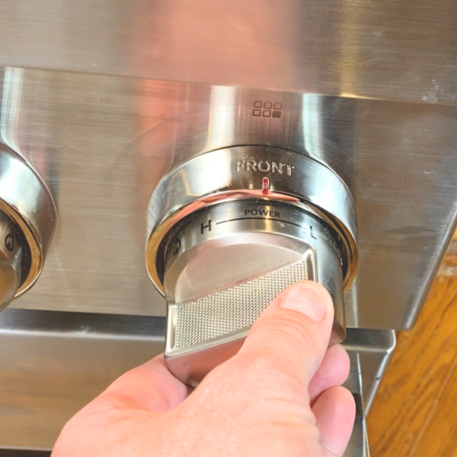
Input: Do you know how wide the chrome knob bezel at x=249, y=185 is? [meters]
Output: Close to 0.059 m.
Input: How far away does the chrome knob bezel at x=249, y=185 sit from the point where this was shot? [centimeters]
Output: 24.8 cm, roughly.
